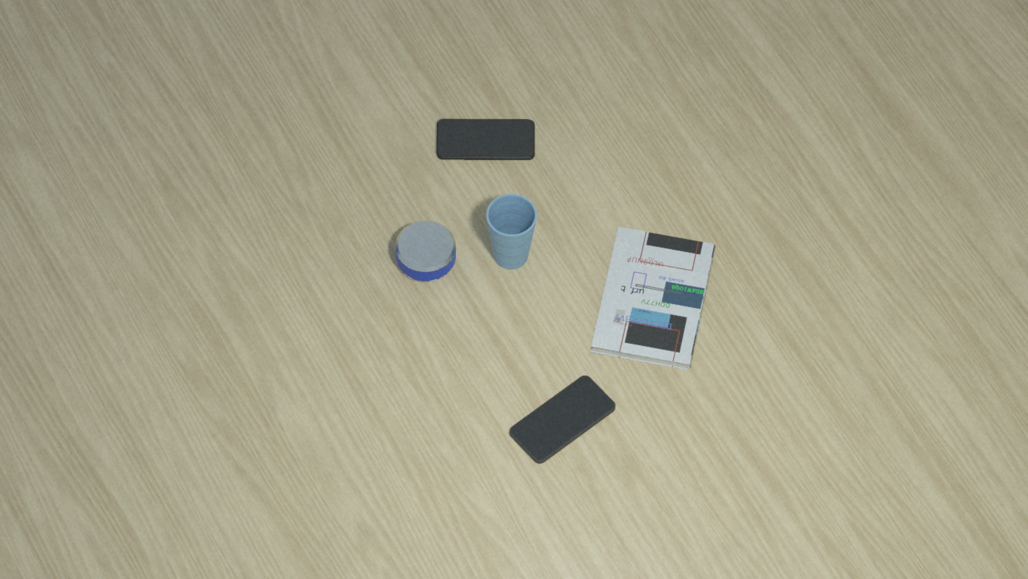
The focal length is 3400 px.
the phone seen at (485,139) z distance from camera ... 16.0 feet
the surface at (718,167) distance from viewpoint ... 16.0 feet
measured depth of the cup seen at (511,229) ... 15.7 feet
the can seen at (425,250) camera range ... 15.6 feet
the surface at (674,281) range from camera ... 15.6 feet
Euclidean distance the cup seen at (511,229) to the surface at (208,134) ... 1.5 feet
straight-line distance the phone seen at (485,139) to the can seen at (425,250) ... 0.7 feet
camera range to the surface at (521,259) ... 15.6 feet
